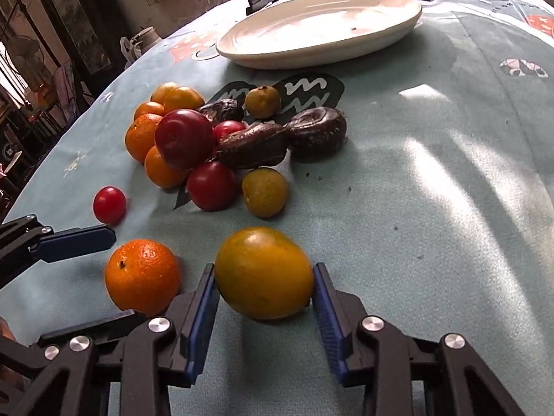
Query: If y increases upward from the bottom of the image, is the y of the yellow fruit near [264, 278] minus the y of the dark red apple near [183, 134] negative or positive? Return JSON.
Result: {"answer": "negative"}
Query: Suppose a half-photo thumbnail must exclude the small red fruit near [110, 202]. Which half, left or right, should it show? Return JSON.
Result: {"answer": "right"}
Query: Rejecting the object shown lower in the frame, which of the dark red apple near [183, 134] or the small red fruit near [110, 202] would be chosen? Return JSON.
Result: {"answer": "the dark red apple"}
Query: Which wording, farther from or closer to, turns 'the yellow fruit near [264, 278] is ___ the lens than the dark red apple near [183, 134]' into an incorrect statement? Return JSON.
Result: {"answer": "farther from"}
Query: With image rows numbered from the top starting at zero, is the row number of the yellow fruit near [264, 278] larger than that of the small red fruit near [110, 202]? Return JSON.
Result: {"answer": "yes"}
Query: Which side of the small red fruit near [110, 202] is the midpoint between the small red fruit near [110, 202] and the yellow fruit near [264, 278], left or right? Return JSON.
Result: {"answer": "right"}
